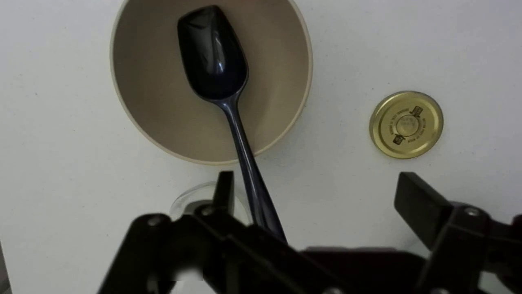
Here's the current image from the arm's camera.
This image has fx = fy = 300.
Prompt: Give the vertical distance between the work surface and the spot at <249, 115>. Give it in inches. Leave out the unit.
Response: 0.9

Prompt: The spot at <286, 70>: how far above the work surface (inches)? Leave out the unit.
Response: 1.6

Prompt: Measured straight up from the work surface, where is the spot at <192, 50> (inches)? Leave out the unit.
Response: 1.4

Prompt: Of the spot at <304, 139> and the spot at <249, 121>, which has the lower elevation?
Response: spot at <304, 139>

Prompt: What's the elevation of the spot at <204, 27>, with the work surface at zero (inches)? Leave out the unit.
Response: 1.1

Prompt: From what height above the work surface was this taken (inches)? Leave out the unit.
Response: 11.8

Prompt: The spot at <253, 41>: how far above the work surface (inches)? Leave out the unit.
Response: 0.6

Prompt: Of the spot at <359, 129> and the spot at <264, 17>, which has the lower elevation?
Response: spot at <359, 129>

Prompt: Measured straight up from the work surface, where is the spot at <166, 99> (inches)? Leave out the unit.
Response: 1.3

